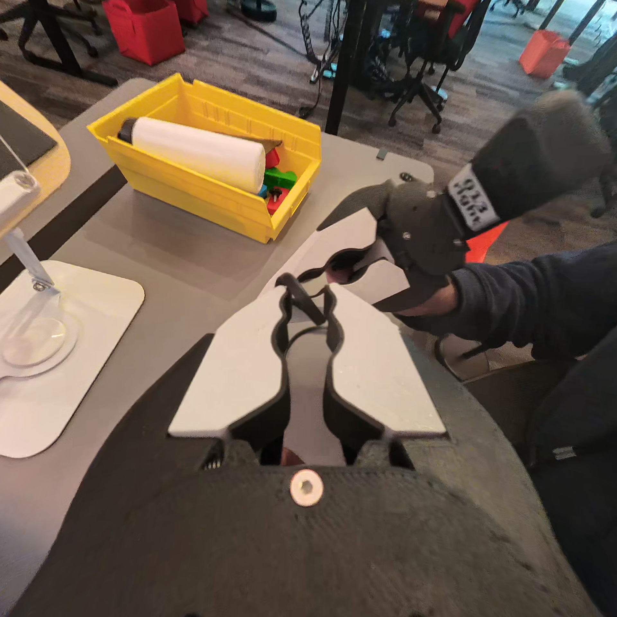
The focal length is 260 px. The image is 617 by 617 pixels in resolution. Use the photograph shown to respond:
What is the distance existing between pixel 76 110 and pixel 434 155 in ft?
7.947

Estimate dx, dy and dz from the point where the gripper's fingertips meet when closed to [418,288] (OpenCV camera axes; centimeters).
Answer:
(7.6, -0.3, 3.6)

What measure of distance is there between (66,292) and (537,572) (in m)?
0.487

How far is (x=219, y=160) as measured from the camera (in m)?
0.392

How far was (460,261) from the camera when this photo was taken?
0.186 meters

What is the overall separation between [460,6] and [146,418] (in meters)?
2.456

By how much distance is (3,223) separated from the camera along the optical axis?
21.0 cm

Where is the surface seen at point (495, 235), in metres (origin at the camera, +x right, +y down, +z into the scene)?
(0.903, -0.355, 1.250)

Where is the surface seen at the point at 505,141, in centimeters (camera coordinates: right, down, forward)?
(9.6, -8.2, 12.7)

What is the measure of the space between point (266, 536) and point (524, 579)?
4.0 centimetres

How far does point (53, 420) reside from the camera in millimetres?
285

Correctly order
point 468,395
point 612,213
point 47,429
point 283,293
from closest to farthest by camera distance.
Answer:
1. point 468,395
2. point 283,293
3. point 47,429
4. point 612,213

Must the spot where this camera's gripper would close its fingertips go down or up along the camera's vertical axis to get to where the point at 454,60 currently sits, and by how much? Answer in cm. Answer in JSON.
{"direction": "up", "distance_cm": 164.2}

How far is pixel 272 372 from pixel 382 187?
6.48 inches

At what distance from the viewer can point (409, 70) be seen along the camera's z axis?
2546 mm

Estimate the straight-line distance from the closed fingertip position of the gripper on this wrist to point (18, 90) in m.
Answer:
2.710

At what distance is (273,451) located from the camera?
30.1cm

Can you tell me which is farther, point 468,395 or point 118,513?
point 468,395

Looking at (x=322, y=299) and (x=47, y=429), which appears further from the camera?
(x=47, y=429)

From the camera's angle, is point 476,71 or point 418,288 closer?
point 418,288

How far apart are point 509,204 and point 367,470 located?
0.533 feet

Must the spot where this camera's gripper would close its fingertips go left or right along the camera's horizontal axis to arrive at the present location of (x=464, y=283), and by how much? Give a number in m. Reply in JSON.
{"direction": "right", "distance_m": 0.171}

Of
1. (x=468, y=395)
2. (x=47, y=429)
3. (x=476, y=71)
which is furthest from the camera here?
(x=476, y=71)

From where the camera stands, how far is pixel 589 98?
9.112 ft

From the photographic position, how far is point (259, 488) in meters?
0.049

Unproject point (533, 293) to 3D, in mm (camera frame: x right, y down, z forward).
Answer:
(285, -19, 328)

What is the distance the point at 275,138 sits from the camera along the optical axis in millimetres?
485
